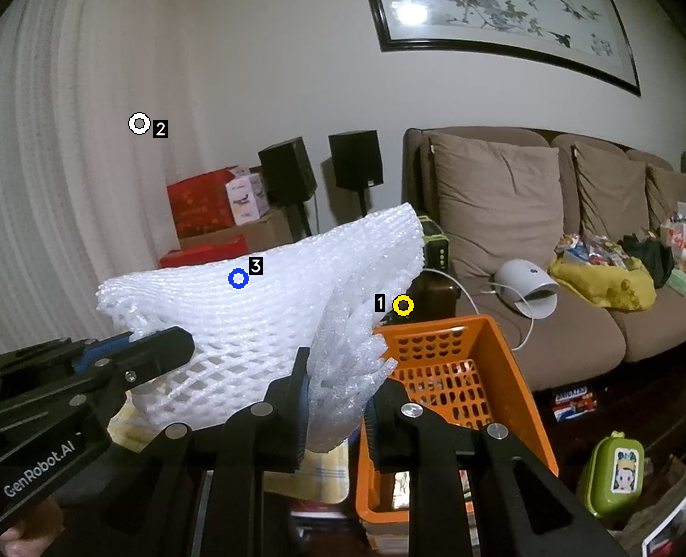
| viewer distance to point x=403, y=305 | 0.736 m |
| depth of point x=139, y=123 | 0.658 m |
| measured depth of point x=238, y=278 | 0.151 m |
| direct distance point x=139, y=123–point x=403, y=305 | 1.025 m |
